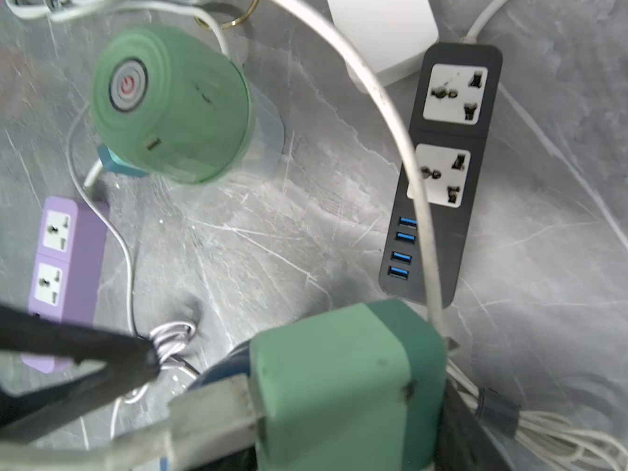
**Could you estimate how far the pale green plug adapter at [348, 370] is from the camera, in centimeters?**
7.1 cm

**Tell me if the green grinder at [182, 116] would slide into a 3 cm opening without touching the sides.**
nope

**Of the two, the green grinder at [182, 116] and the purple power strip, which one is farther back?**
the purple power strip

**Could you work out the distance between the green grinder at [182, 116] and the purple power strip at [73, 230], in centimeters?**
22.6 cm

